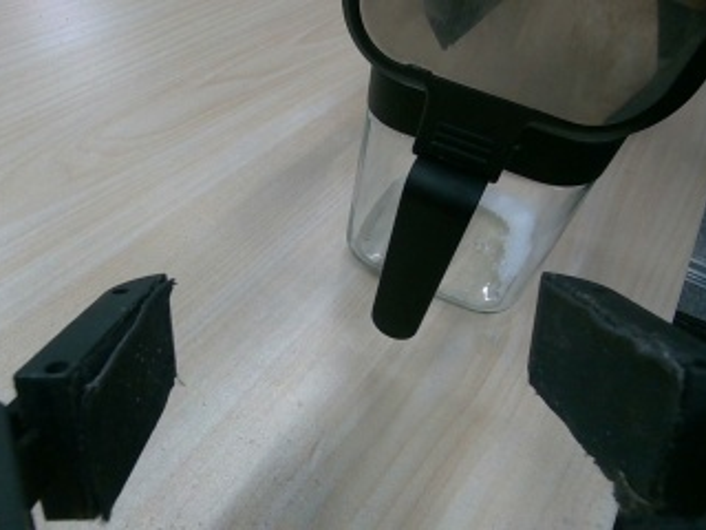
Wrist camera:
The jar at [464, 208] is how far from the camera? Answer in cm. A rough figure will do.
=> about 12 cm
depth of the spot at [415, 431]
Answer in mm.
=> about 154 mm
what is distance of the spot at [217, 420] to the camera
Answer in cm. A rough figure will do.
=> about 15 cm
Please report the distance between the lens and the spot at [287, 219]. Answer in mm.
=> about 209 mm
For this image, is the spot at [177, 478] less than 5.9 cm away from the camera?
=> no
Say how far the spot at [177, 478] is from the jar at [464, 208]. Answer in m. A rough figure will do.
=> about 0.11 m
